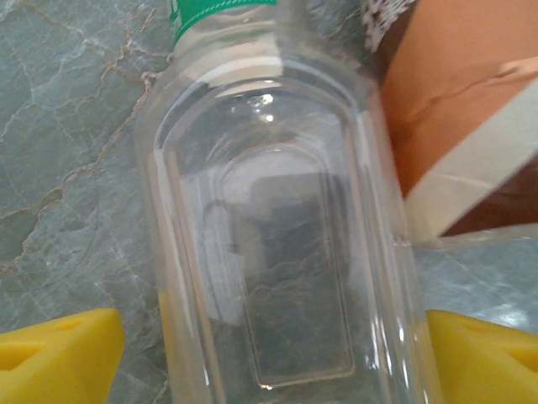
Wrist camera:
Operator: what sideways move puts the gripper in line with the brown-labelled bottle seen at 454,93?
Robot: From here, 0.038 m right.
